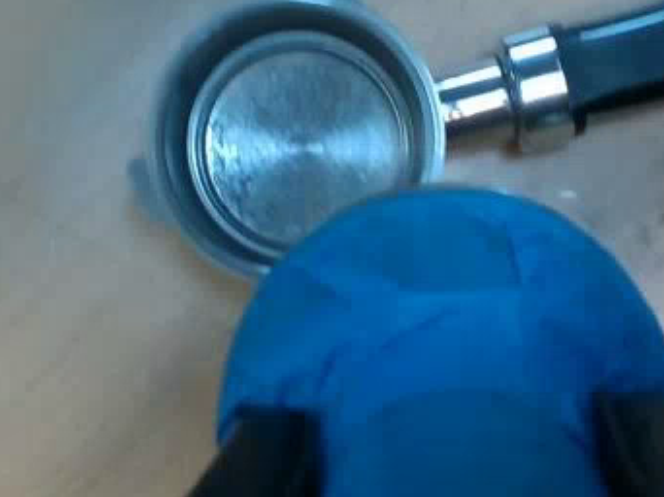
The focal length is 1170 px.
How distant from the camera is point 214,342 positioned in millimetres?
271

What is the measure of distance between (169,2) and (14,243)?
0.066m

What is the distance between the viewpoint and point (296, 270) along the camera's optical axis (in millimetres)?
124

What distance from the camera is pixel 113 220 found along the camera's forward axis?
0.274 meters

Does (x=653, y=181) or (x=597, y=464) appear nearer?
(x=597, y=464)

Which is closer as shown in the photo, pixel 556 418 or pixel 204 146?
pixel 556 418

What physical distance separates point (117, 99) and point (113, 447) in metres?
0.079

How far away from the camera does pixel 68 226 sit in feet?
0.899

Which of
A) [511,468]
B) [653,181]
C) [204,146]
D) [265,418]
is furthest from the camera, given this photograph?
[653,181]

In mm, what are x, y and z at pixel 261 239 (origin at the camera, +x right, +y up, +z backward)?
(-15, 2, -253)

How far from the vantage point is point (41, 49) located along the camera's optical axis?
10.95 inches

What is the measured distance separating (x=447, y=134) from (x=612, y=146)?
44mm

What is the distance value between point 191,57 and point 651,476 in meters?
0.162

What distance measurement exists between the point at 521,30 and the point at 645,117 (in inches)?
1.43

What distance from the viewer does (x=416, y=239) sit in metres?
0.119

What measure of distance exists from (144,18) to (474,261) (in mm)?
181

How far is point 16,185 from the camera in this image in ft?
0.902

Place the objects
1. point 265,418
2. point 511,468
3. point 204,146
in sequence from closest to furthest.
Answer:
point 511,468 < point 265,418 < point 204,146

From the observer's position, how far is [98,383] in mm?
270

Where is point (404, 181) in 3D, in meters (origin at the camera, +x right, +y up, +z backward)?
(0.015, 0.014, -0.247)

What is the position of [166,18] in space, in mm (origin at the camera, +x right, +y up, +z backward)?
(-39, 54, -279)

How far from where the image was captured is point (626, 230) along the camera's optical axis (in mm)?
274
